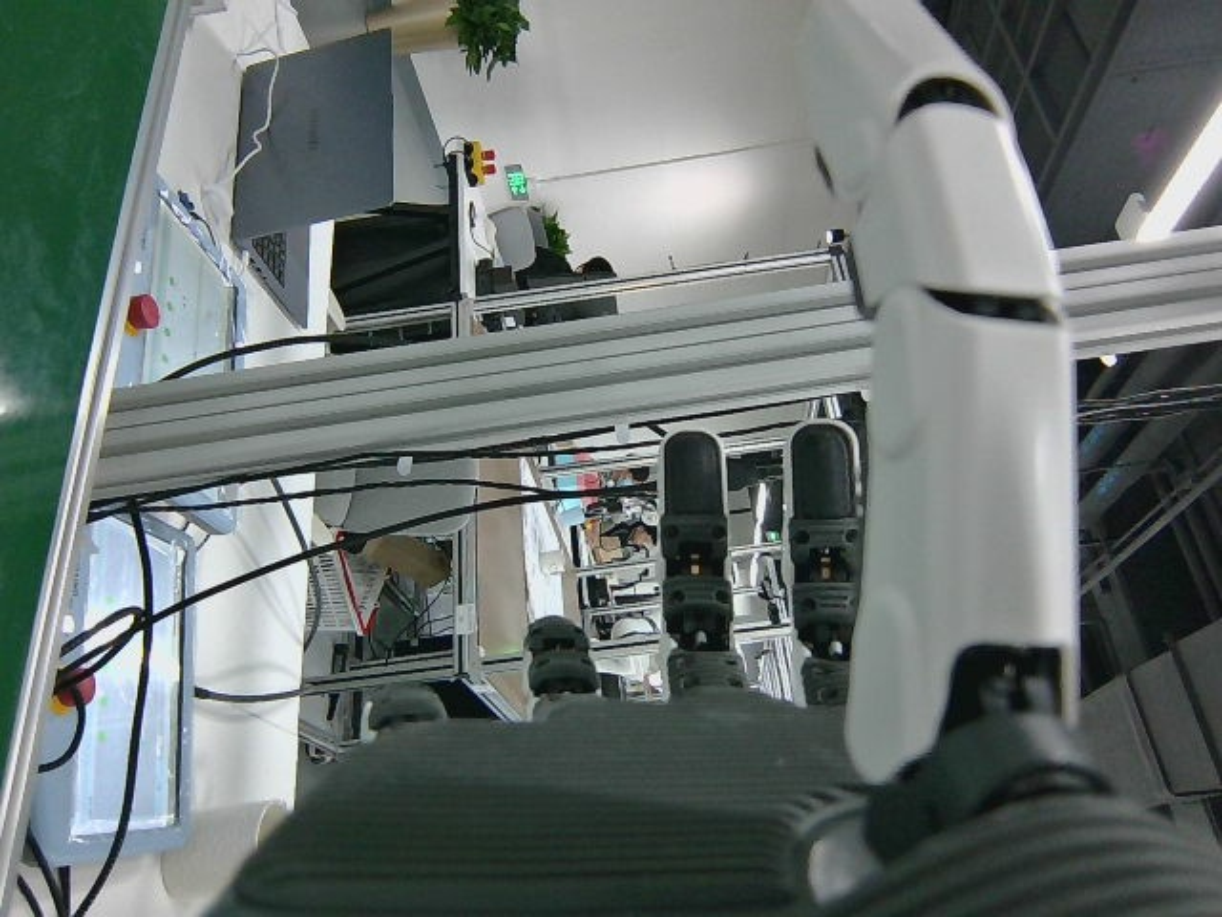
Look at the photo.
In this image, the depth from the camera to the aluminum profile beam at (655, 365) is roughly 0.507 m.
